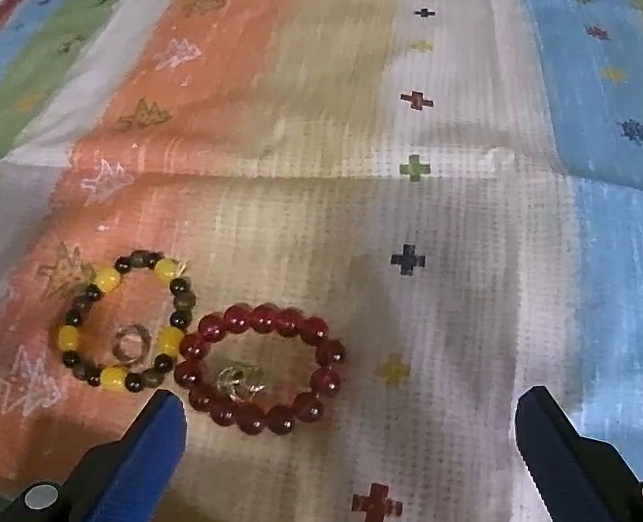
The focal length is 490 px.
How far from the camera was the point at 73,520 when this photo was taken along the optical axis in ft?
0.217

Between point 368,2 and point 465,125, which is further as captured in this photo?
point 368,2

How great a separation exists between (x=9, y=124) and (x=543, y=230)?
0.411 m

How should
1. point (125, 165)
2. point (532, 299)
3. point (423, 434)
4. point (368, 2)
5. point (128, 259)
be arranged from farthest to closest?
point (368, 2) > point (125, 165) > point (128, 259) > point (532, 299) > point (423, 434)

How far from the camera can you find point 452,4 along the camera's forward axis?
338 mm

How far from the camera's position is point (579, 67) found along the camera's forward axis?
0.286 m

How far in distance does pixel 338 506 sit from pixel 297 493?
0.018 metres

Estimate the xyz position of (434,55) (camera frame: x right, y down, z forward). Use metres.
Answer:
(0.075, -0.141, 0.304)

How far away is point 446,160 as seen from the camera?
0.253 metres

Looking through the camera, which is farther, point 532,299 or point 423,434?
point 532,299

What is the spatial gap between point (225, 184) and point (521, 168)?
163 mm

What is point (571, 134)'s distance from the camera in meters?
0.255

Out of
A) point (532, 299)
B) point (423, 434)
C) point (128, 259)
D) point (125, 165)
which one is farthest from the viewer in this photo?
point (125, 165)

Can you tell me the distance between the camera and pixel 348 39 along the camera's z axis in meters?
0.325

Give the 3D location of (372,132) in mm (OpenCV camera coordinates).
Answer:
(29, -74, 272)

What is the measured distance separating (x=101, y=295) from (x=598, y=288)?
255 millimetres

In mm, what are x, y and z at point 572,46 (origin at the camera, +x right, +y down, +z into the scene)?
(182, -161, 299)

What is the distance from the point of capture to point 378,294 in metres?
0.222

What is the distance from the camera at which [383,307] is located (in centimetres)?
21.9

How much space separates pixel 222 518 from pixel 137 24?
1.323 ft

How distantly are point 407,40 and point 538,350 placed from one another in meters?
0.233

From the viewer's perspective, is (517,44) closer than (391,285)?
No

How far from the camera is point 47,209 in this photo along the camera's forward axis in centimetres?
28.2
